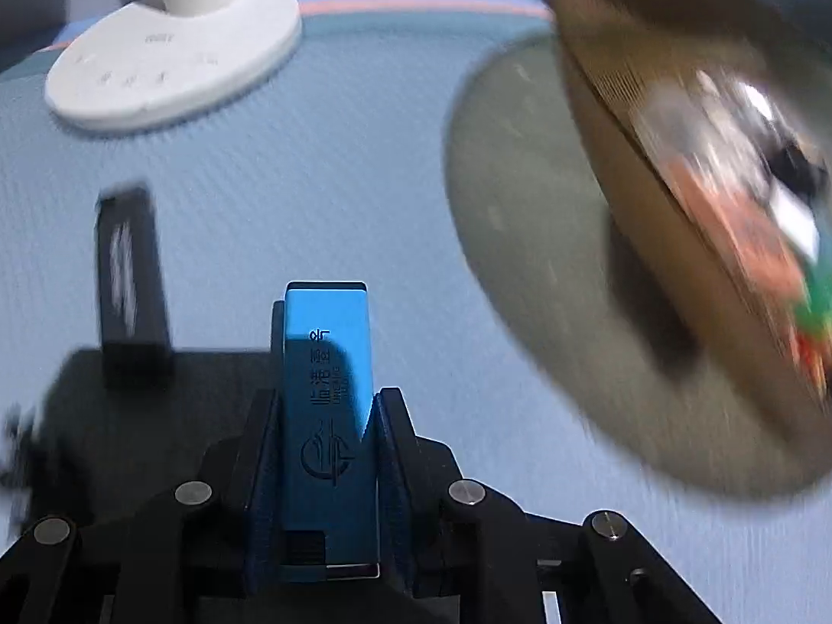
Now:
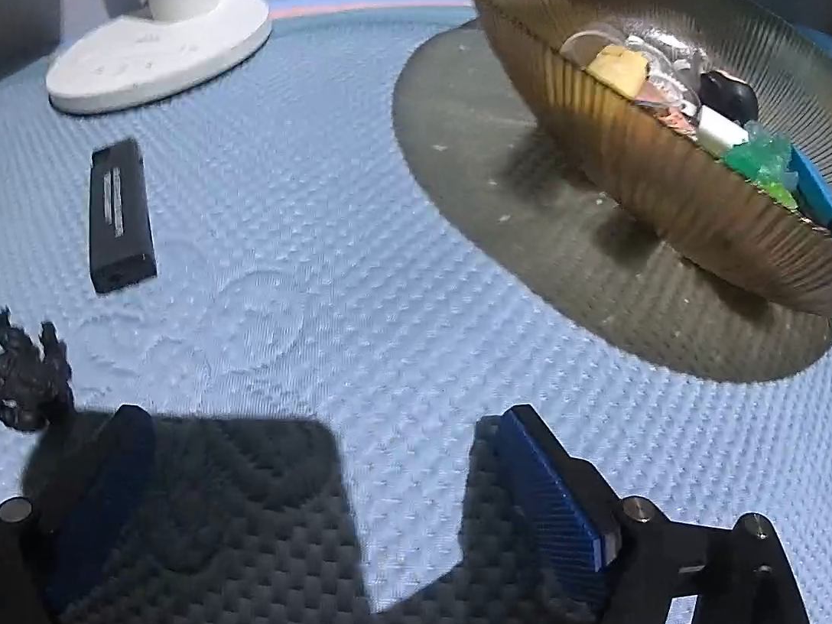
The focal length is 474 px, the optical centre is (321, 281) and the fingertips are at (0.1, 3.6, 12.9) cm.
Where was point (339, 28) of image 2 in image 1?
[380, 35]
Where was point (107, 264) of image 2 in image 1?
[117, 350]
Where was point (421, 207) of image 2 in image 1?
[469, 292]
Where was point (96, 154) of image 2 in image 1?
[102, 202]
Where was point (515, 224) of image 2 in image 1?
[567, 327]
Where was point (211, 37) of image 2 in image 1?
[232, 47]
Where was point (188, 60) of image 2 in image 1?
[206, 75]
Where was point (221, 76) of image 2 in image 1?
[244, 95]
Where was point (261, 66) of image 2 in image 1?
[291, 82]
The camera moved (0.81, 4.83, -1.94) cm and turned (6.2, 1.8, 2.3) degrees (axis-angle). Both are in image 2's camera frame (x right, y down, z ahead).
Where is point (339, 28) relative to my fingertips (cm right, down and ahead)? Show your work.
Same point in image 1: (380, 35)
Lens distortion: too large to triangulate
Estimated depth ≈ 26.6 cm
Right of the camera ≈ 1.1 cm
Down from the camera ≈ -15.8 cm
From the fingertips = (right, down, depth) - fingertips = (1.1, -15.8, 26.6) - (0.1, 3.6, 12.9) = (1.0, -19.4, 13.7) cm
If I closed now, would that point be between the fingertips? no
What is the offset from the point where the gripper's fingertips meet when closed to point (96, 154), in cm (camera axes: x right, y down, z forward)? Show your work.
Same point in image 1: (102, 202)
Lens distortion: too large to triangulate
Estimated depth ≈ 19.7 cm
Right of the camera ≈ -10.5 cm
Down from the camera ≈ -5.9 cm
From the fingertips = (right, down, depth) - fingertips = (-10.5, -5.9, 19.7) - (0.1, 3.6, 12.9) = (-10.6, -9.5, 6.8) cm
If I closed now, would that point be between the fingertips? no
